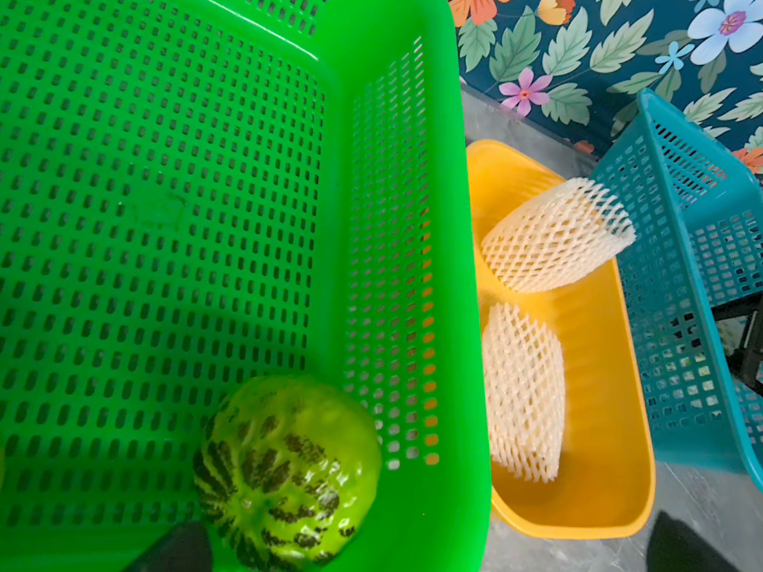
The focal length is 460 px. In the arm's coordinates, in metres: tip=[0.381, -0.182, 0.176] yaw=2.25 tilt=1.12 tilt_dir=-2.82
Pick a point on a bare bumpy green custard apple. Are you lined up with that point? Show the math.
Bare bumpy green custard apple: at (286, 476)
Spot straight below the gripper: (280, 557)
Error right in the picture: about -0.005 m
Error up in the picture: about 0.024 m
Picture right, in the arm's axes = (cos(yaw), sin(yaw)) = (cos(2.25), sin(2.25)) = (-0.628, 0.778)
Picture up, in the arm's axes = (-sin(yaw), cos(yaw)) = (-0.778, -0.628)
Move = error right * picture right + error up * picture up = -0.005 * (-0.628, 0.778) + 0.024 * (-0.778, -0.628) = (-0.016, -0.019) m
New position = tip + move = (0.381, -0.182) + (-0.016, -0.019) = (0.365, -0.201) m
Distance to move = sqrt((-0.016)^2 + (-0.019)^2) = 0.025 m
Lined up (within 0.02 m)? 0.025 >= 0.02, so no
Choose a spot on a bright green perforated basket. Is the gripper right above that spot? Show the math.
Bright green perforated basket: at (87, 154)
Spot straight below the gripper: (280, 557)
Error right in the picture: about -0.108 m
Error up in the picture: about 0.166 m
Picture right, in the arm's axes = (cos(yaw), sin(yaw)) = (cos(2.25), sin(2.25)) = (-0.628, 0.778)
Picture up, in the arm's axes = (-sin(yaw), cos(yaw)) = (-0.778, -0.628)
Move = error right * picture right + error up * picture up = -0.108 * (-0.628, 0.778) + 0.166 * (-0.778, -0.628) = (-0.061, -0.188) m
New position = tip + move = (0.381, -0.182) + (-0.061, -0.188) = (0.320, -0.370) m
Distance to move = sqrt((-0.061)^2 + (-0.188)^2) = 0.198 m
Lined up (within 0.02 m)? 0.198 >= 0.02, so no
